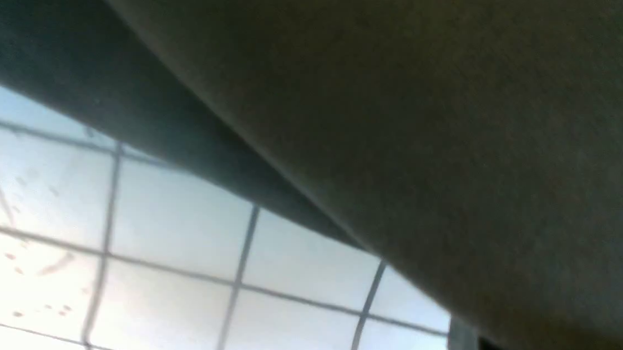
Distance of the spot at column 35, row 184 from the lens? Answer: 16.1cm, roughly.
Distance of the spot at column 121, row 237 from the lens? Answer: 16.6cm, roughly.
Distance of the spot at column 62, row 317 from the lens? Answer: 17.7cm, roughly.
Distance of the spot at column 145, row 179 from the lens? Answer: 15.8cm, roughly.
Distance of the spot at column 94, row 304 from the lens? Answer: 17.5cm, roughly.
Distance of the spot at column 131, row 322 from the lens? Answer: 17.6cm, roughly.
